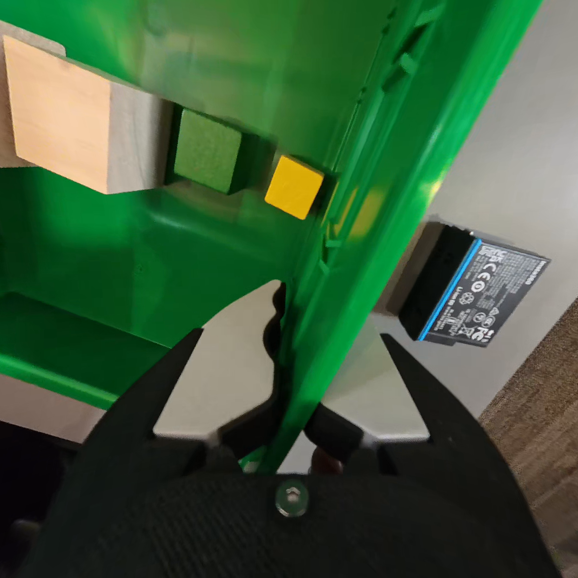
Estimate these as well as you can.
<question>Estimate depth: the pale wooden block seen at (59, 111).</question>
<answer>Around 0.108 metres</answer>
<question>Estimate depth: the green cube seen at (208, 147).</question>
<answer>Around 0.119 metres</answer>
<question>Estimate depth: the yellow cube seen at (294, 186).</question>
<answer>Around 0.123 metres</answer>
